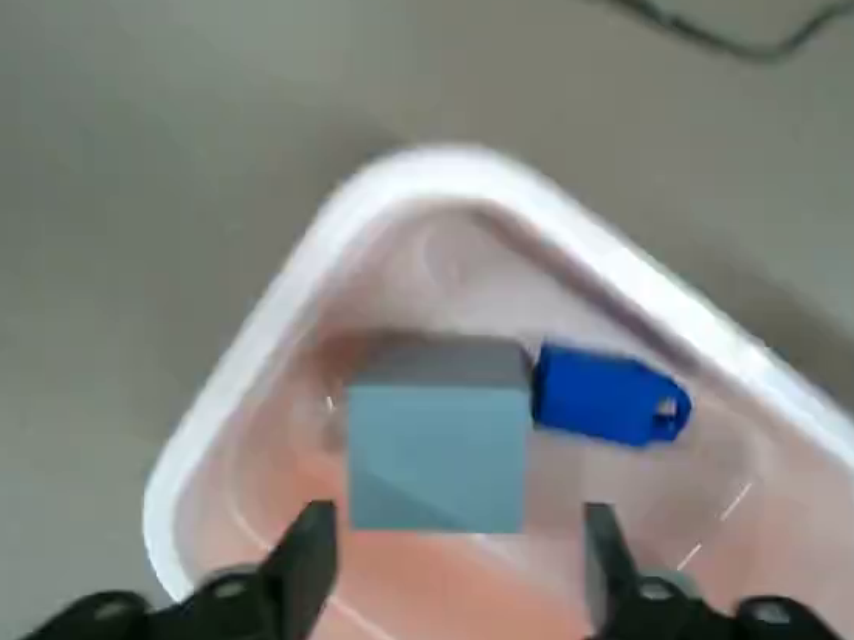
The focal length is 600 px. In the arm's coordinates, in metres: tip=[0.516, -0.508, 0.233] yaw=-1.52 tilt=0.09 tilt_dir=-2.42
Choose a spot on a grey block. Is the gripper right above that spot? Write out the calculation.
Grey block: pixel (437, 433)
Spot straight below the gripper: (466, 388)
Gap right in the image ≈ -0.014 m
Gap up in the image ≈ -0.020 m
Image right, in the arm's axes = (cos(yaw), sin(yaw)) = (cos(-1.52), sin(-1.52)) = (0.051, -0.999)
Image up, in the arm's axes = (-sin(yaw), cos(yaw)) = (0.999, 0.051)
Move = gap right * image right + gap up * image up = -0.014 * (0.051, -0.999) + (-0.020) * (0.999, 0.051) = (-0.021, 0.013) m
Target = tip + move = (0.516, -0.508) + (-0.021, 0.013) = (0.495, -0.495) m
Distance to move = sqrt((-0.021)^2 + 0.013^2) = 0.025 m
Lined up (within 0.02 m)? 0.025 >= 0.02, so no
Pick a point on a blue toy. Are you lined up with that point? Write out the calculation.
Blue toy: pixel (612, 399)
Spot straight below the gripper: (466, 388)
Gap right in the image ≈ 0.082 m
Gap up in the image ≈ -0.024 m
Image right, in the arm's axes = (cos(yaw), sin(yaw)) = (cos(-1.52), sin(-1.52)) = (0.051, -0.999)
Image up, in the arm's axes = (-sin(yaw), cos(yaw)) = (0.999, 0.051)
Move = gap right * image right + gap up * image up = 0.082 * (0.051, -0.999) + (-0.024) * (0.999, 0.051) = (-0.020, -0.083) m
Target = tip + move = (0.516, -0.508) + (-0.020, -0.083) = (0.496, -0.591) m
Distance to move = sqrt((-0.020)^2 + (-0.083)^2) = 0.085 m
Lined up (within 0.02 m)? 0.085 >= 0.02, so no
